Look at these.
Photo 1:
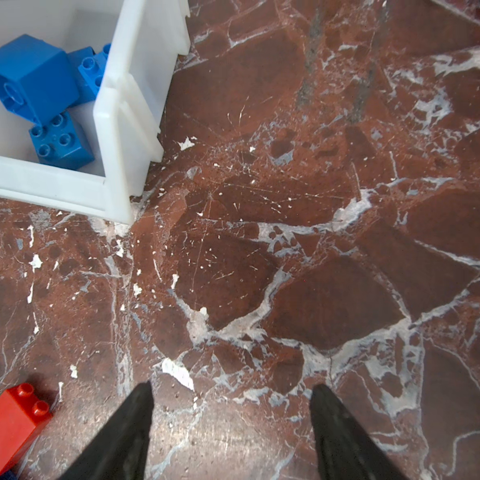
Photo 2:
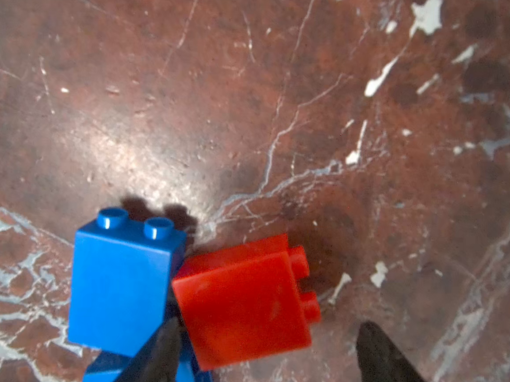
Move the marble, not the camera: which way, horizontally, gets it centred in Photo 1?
left
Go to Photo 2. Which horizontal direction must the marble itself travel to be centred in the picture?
left
